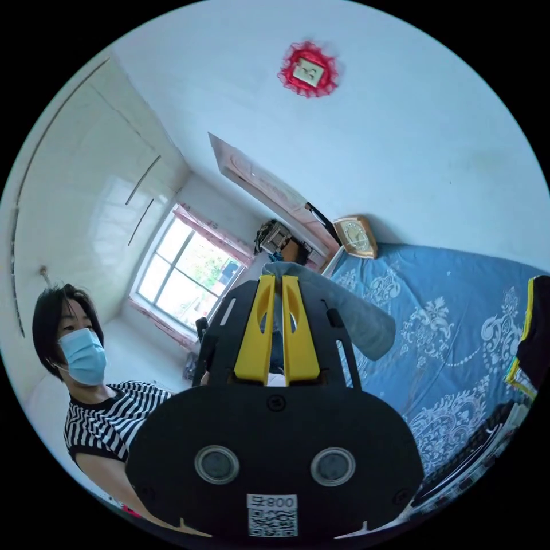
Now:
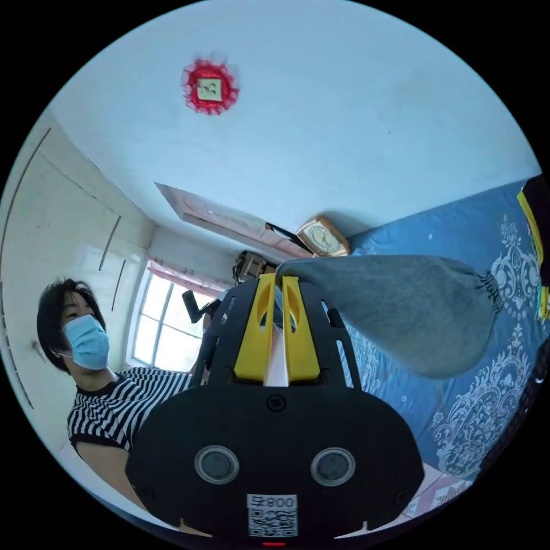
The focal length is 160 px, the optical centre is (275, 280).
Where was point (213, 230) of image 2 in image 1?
[250, 191]
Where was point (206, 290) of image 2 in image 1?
[225, 246]
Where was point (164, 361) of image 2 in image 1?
[167, 301]
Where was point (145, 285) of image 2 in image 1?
[166, 227]
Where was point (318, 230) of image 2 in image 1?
[355, 227]
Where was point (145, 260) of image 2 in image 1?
[172, 203]
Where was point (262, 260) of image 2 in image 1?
[287, 234]
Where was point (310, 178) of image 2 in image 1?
[368, 183]
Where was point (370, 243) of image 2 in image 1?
[397, 256]
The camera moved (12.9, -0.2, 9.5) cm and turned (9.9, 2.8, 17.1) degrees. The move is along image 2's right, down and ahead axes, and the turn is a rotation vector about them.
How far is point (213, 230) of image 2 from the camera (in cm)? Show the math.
In image 1: (250, 191)
Lens distortion: too large to triangulate
Depth ≈ 229.0 cm
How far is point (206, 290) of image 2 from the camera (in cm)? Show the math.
In image 1: (225, 246)
Lens distortion: small
Without the rotation = (225, 246) rotated by (-9.9, -2.8, -17.1) degrees = (213, 291)
Disparity in x = 213 - 206 = 7 px, too small to triangulate
Depth ≈ 328.9 cm
